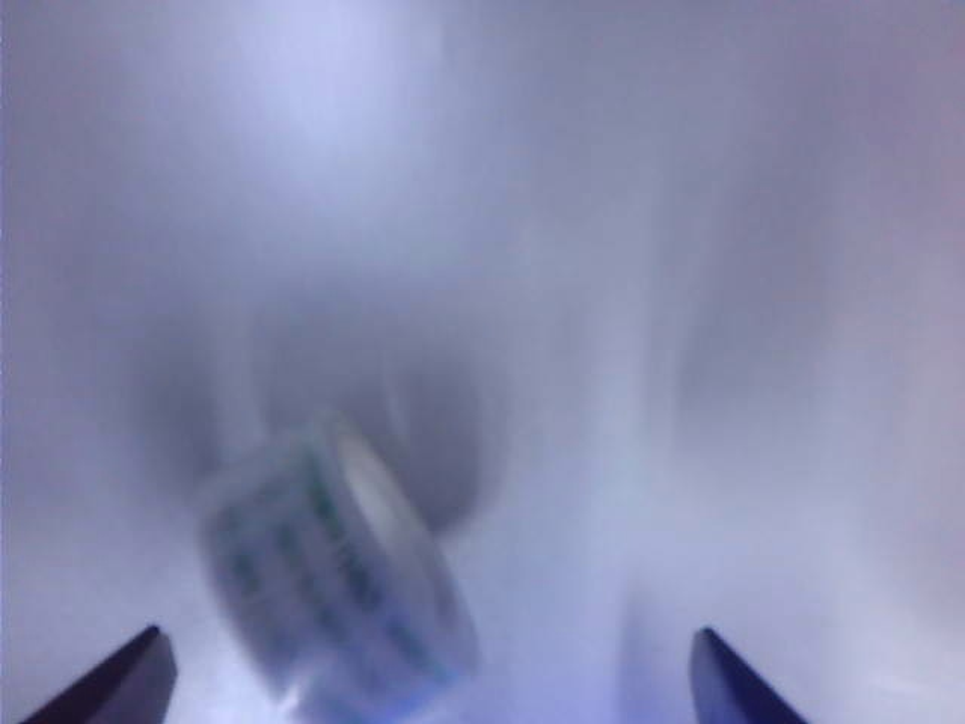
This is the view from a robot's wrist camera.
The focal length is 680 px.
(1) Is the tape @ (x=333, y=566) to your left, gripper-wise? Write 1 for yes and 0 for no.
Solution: 1
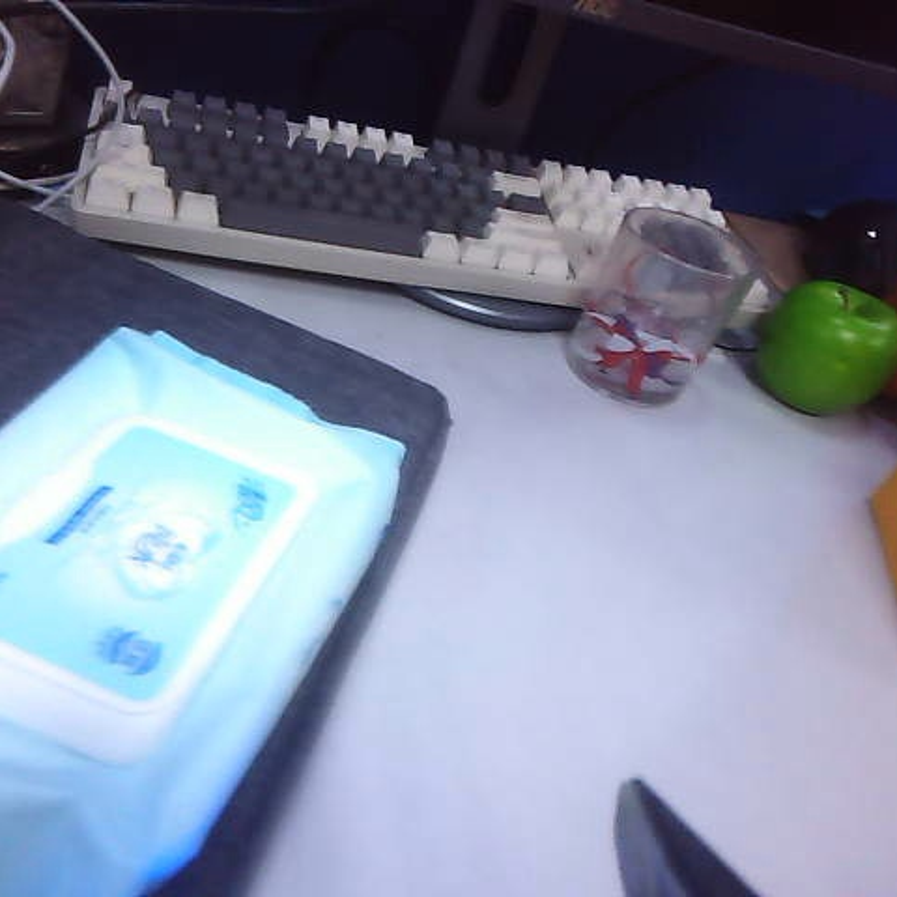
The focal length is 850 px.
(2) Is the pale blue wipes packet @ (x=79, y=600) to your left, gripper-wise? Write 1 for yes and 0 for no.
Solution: 1
